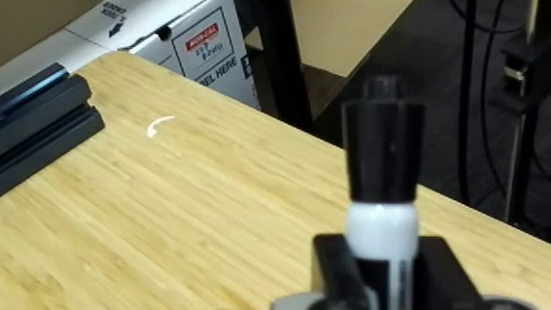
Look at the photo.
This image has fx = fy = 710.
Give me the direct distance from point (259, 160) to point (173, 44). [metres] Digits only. 0.412
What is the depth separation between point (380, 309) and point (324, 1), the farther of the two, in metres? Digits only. 1.323
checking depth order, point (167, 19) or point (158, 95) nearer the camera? point (158, 95)
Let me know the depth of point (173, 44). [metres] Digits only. 0.839
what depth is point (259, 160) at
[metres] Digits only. 0.464
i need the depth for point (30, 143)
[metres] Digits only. 0.509
